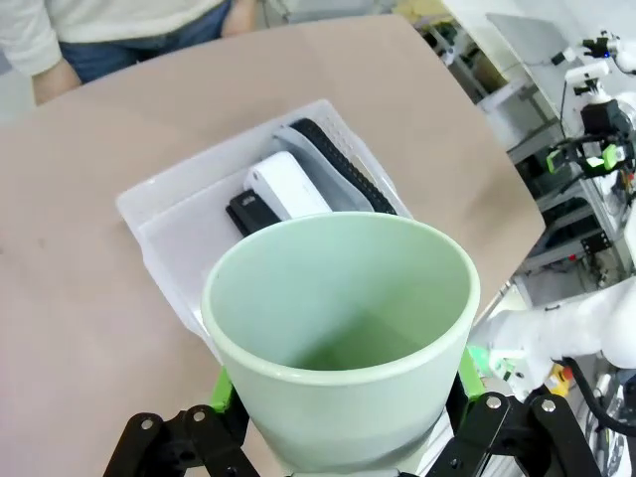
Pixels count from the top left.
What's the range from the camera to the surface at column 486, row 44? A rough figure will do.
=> 128 cm.
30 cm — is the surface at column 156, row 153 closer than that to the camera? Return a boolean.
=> False
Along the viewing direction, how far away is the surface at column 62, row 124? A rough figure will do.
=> 37 cm.
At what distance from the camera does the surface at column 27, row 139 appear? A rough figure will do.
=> 35 cm.
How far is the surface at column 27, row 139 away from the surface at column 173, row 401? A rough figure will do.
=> 38 cm.
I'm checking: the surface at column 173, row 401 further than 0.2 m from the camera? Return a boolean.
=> True
